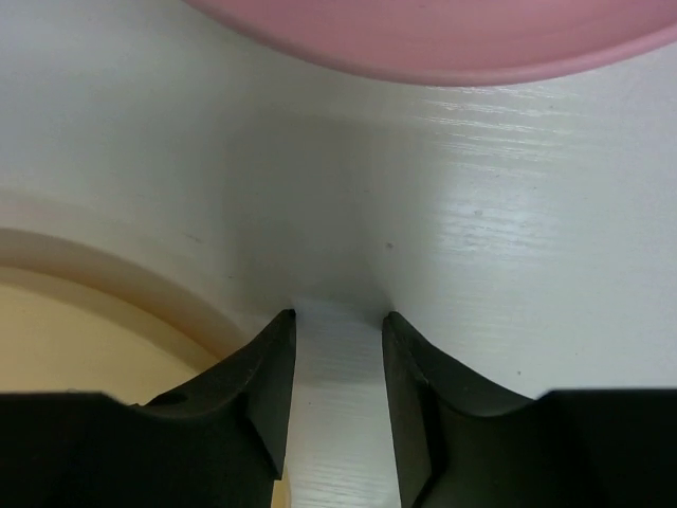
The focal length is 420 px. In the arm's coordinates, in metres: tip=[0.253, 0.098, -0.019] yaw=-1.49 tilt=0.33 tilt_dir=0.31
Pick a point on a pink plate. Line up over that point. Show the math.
Pink plate: at (413, 41)
Going straight down, the gripper lands at: (338, 319)
Gap right in the picture ≈ 0.019 m
Gap up in the picture ≈ 0.089 m
Picture right, in the arm's axes = (cos(yaw), sin(yaw)) = (cos(-1.49), sin(-1.49)) = (0.081, -0.997)
Picture up, in the arm's axes = (-sin(yaw), cos(yaw)) = (0.997, 0.081)
Move = gap right × picture right + gap up × picture up = 0.019 × (0.081, -0.997) + 0.089 × (0.997, 0.081) = (0.090, -0.012) m
New position = tip + move = (0.253, 0.098) + (0.090, -0.012) = (0.343, 0.086) m
Distance to move = √(0.090² + (-0.012)²) = 0.091 m
Lined up to begin with (within 0.02 m)? 0.091 ≥ 0.02, so no
